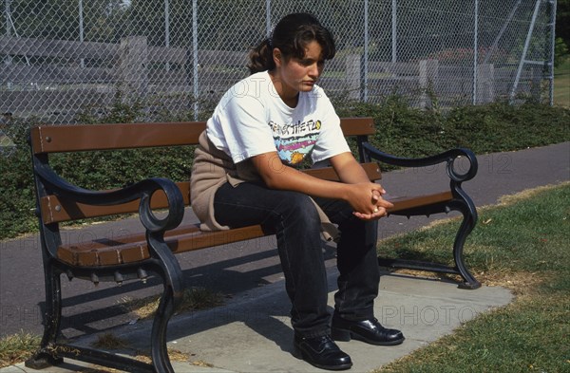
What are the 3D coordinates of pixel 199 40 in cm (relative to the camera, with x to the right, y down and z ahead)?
(-87, -148, 927)

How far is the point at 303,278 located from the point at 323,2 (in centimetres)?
780

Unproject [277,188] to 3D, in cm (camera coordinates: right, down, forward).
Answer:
(-3, 1, 387)

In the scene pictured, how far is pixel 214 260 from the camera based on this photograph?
20.1ft

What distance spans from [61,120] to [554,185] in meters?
5.10

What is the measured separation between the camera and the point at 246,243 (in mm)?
6723

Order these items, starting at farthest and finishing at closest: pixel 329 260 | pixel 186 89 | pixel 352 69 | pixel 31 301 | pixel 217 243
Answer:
pixel 352 69 > pixel 186 89 > pixel 329 260 > pixel 31 301 > pixel 217 243

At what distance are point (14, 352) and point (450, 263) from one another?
284cm

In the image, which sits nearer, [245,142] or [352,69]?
[245,142]

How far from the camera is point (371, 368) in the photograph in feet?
12.4

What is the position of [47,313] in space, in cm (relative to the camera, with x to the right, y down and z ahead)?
(-99, 53, 382)

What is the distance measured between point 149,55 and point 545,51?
11348 millimetres

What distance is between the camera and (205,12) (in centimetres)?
929

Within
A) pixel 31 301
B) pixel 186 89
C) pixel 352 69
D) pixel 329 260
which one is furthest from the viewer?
pixel 352 69

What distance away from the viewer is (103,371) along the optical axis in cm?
380

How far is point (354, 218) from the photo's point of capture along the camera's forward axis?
13.6 ft

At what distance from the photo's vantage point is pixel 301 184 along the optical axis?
3836 millimetres

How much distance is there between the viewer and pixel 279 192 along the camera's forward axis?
3.87m

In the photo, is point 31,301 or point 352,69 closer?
point 31,301

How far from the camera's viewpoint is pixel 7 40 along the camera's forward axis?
7.53m

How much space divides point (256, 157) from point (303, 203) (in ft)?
0.95

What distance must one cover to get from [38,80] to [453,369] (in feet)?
17.2

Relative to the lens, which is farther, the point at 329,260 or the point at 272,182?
the point at 329,260
